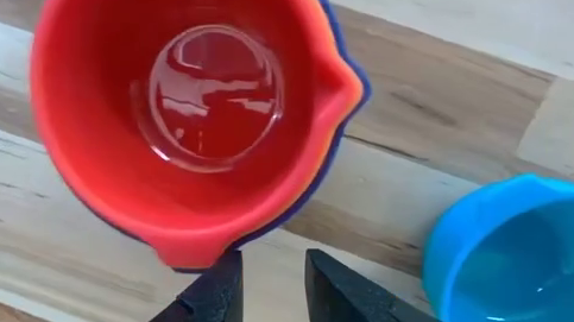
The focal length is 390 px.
- end effector lateral offset to the red measuring cup near (187, 103): Left: 31 mm
- Up/down (gripper camera) from the gripper's centerline to the red measuring cup near (187, 103): Up
- forward gap from the jaw tips along the approach axis to the red measuring cup near (187, 103): 51 mm
